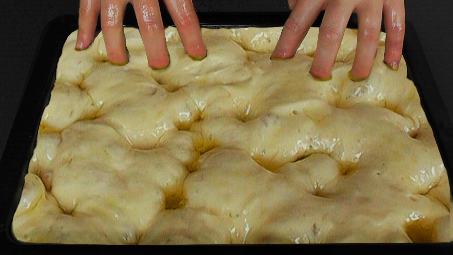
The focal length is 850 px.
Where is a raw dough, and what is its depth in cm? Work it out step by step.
Pixel: (231, 151)
Opposite edges: (38, 148), (437, 154)
Apparent span = √((437 − 38)² + (154 − 148)²) = 399 px
Actual span ≈ 37.0 cm
Depth = focal length × actual span ÷ apparent span = 850 × 37.0 ÷ 399 = 78.8 cm
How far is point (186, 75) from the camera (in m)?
0.87
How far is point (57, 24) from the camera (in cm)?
93.1
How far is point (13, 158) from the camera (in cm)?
78.0
